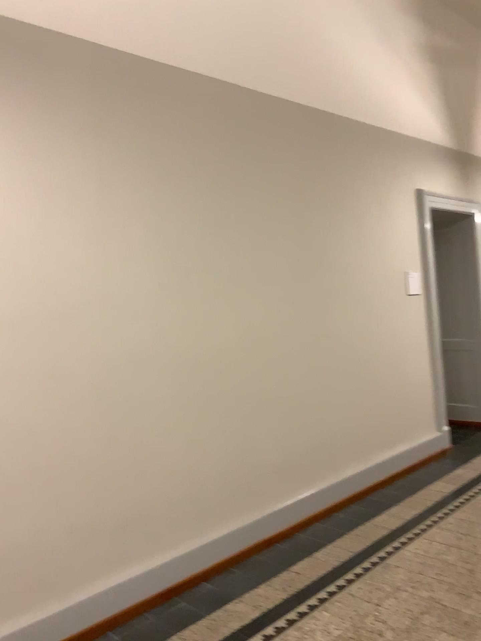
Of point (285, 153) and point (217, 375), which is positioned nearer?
point (217, 375)

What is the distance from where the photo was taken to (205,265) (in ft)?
10.8

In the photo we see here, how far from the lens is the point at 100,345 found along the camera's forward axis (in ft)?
9.06

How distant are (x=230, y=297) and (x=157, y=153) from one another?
0.99 meters

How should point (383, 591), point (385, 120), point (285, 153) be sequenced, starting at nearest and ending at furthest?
point (383, 591), point (285, 153), point (385, 120)

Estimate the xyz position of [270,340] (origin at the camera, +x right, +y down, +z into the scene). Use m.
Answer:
(0.21, 0.19, 3.64)

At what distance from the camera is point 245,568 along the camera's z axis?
310cm

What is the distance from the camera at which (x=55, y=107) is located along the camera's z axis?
2646 millimetres

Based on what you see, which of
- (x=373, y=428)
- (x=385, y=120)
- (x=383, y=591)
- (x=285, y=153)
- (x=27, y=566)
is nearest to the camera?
(x=27, y=566)

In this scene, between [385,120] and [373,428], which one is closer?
[373,428]

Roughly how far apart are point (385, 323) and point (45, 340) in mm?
3036

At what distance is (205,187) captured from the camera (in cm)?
331

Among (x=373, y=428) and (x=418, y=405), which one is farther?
(x=418, y=405)

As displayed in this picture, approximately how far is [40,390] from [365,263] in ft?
9.56

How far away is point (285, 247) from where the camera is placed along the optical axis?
12.4ft

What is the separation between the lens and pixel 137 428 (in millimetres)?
2891

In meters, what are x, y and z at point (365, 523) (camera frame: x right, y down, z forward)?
(0.85, 1.41, 3.58)

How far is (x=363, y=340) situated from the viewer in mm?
4383

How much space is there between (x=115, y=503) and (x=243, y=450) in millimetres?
938

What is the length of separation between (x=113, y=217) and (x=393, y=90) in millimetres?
3253

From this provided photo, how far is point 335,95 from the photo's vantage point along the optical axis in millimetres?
4305

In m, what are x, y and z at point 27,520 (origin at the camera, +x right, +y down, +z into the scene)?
(-0.98, 0.96, 2.45)

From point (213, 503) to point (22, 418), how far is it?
1.32 meters
